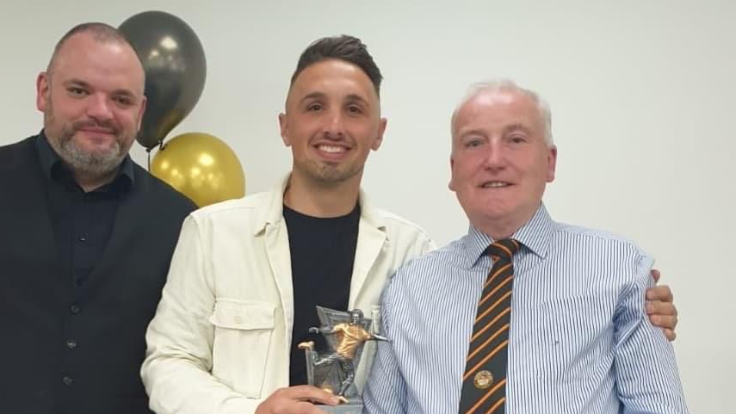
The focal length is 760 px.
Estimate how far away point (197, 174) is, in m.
2.38
